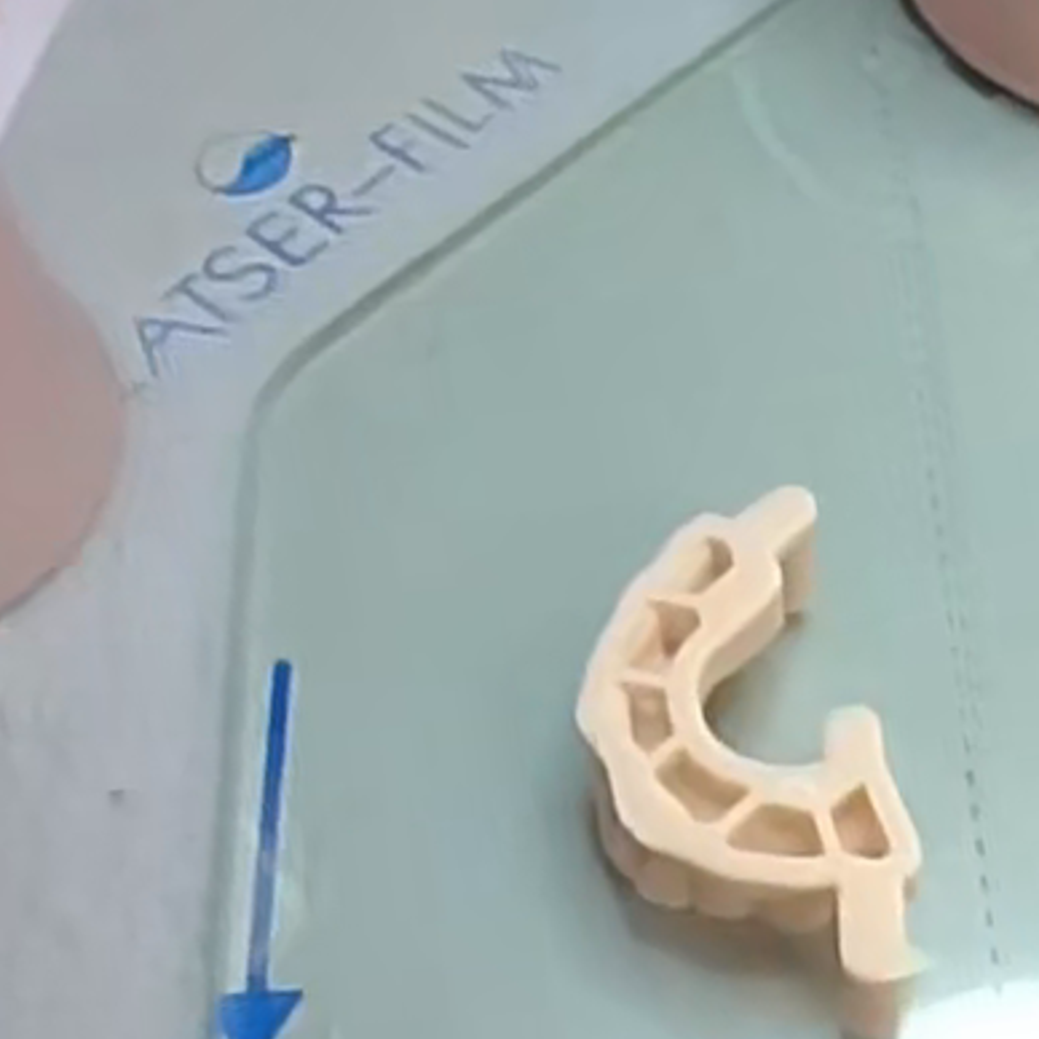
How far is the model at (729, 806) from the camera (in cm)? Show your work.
Edge pixels: (705, 514), (873, 1038)
True size ≈ 5.7 cm
Size in pixels = √((873 − 705)² + (1038 − 514)²) = 550 px
Focal length ≈ 1900 px
Distance from the camera = focal length × true size / size in pixels = 1900 × 5.7 / 550 = 19.7 cm
